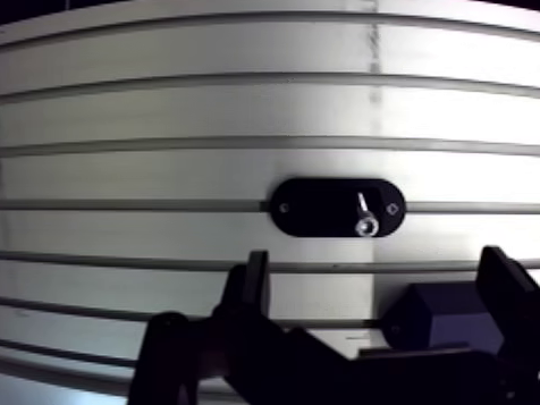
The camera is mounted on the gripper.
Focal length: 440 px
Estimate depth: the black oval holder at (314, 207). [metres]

about 0.330m

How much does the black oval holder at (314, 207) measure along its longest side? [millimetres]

about 109mm

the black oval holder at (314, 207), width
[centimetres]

about 4.5cm

